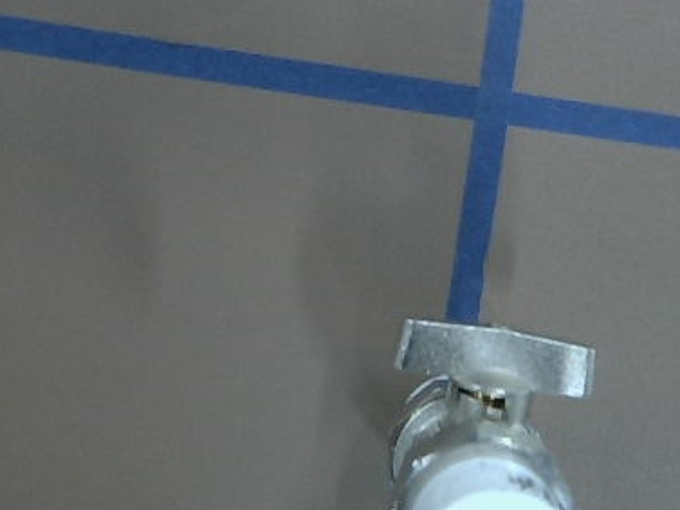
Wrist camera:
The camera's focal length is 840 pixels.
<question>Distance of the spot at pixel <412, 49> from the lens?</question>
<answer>Around 9.6 inches.</answer>
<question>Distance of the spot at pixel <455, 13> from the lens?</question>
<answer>Around 9.5 inches.</answer>
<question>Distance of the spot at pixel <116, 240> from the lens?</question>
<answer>Around 10.1 inches.</answer>
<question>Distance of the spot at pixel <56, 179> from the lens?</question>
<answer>Around 10.0 inches.</answer>
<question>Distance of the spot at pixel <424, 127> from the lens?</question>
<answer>Around 9.7 inches.</answer>
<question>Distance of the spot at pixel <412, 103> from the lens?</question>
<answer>Around 9.6 inches.</answer>
